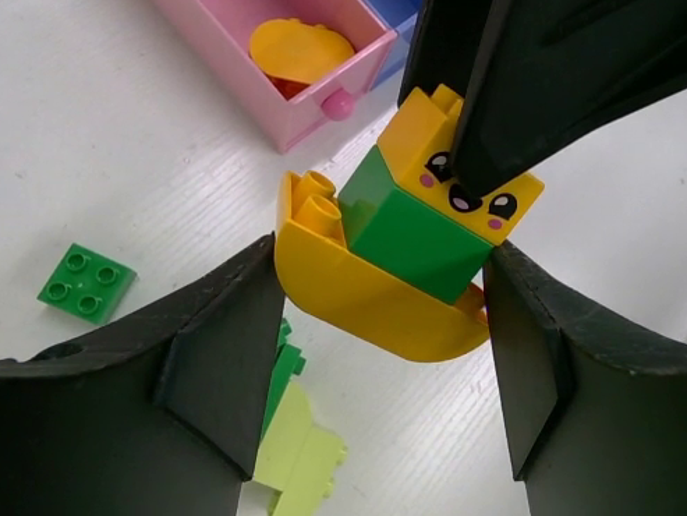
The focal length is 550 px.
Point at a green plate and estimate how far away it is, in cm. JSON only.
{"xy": [87, 281], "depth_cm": 27.3}
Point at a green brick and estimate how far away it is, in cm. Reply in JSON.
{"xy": [407, 225], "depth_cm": 12.7}
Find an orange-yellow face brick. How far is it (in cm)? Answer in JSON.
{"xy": [491, 202], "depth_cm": 12.8}
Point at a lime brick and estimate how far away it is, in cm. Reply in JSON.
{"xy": [296, 460], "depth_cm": 26.6}
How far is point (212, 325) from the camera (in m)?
0.093
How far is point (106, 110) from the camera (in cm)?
31.6
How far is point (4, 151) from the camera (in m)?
0.296
